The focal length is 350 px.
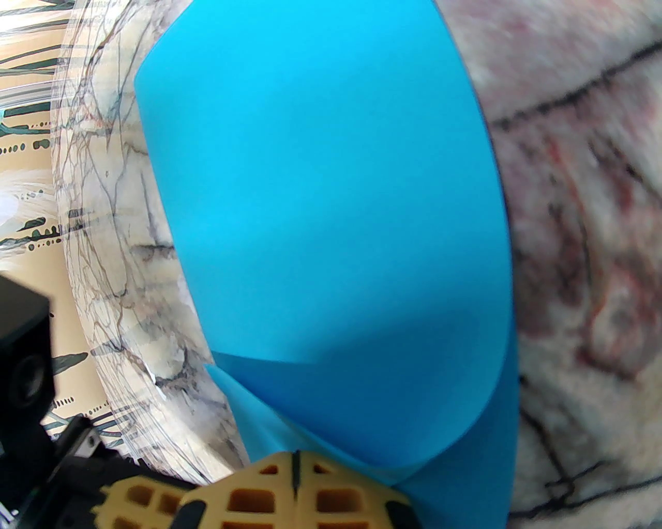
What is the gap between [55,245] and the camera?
57.1cm

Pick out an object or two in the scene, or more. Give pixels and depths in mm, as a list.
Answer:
- sheet (331, 206): 62 mm

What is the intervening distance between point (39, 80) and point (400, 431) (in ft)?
2.638

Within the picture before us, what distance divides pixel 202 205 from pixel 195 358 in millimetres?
66

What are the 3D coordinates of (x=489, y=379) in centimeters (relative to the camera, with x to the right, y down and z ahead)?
(3.0, 1.8, 4.7)

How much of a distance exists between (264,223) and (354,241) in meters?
0.025

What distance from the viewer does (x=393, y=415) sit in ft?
0.208

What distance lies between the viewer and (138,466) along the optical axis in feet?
0.360

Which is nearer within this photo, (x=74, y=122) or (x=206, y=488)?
(x=206, y=488)

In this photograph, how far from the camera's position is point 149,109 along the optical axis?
11.1 centimetres

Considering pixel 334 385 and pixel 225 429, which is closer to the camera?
pixel 334 385

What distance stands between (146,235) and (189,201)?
0.169 feet

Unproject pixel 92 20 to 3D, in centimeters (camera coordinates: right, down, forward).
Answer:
(-16.9, -20.1, 18.1)

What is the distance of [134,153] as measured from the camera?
0.433 feet

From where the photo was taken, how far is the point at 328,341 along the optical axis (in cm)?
7.2

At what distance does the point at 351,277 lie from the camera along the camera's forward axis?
6.3cm

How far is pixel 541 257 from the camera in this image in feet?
0.124

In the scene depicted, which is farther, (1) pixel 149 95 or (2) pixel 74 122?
(2) pixel 74 122
